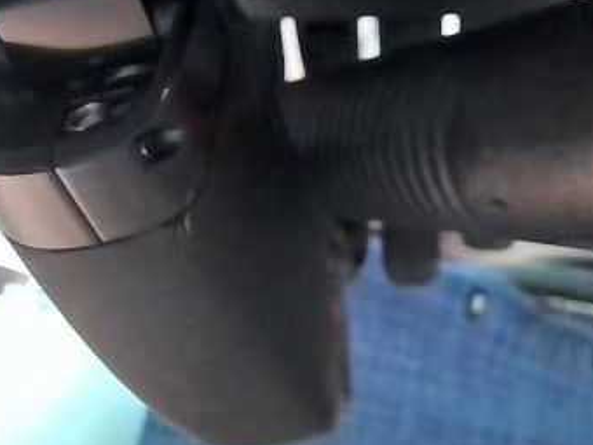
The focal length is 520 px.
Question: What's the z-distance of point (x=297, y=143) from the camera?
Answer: About 80 mm

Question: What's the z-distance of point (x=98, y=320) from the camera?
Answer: About 70 mm

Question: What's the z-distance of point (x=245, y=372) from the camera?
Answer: About 77 mm

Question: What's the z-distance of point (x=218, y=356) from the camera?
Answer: About 75 mm

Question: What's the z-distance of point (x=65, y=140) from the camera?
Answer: About 56 mm

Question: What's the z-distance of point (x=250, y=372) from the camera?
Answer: About 78 mm

